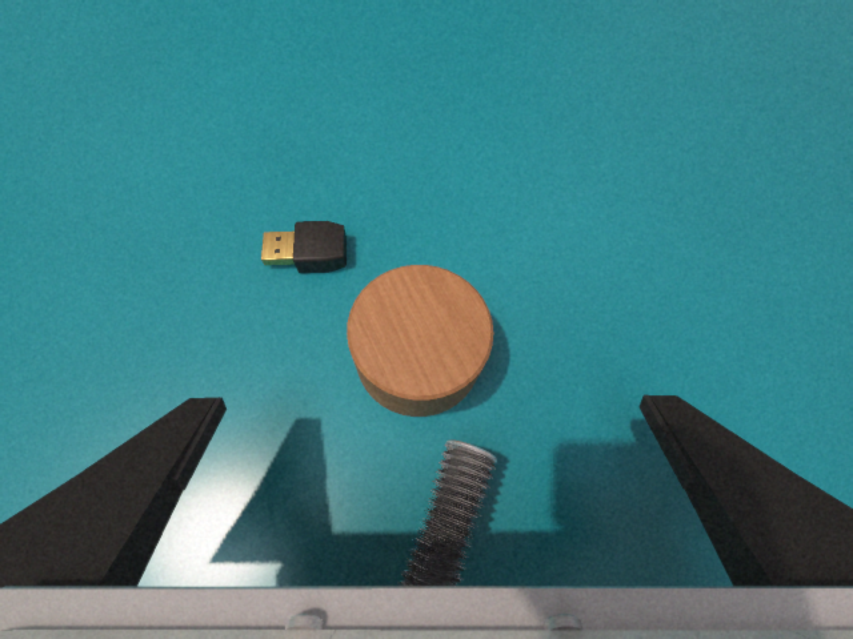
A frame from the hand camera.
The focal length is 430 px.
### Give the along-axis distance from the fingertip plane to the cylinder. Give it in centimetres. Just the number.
2.6

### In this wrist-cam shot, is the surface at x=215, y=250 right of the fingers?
No

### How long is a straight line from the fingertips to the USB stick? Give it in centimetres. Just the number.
8.2

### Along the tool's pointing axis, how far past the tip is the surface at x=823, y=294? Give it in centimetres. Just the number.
7.1

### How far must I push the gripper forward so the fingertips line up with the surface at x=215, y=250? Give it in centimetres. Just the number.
7.6

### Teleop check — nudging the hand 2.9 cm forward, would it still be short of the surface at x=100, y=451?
No

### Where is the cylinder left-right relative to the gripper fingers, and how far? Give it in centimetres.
left by 0.4

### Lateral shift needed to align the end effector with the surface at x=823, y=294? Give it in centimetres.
right by 15.4

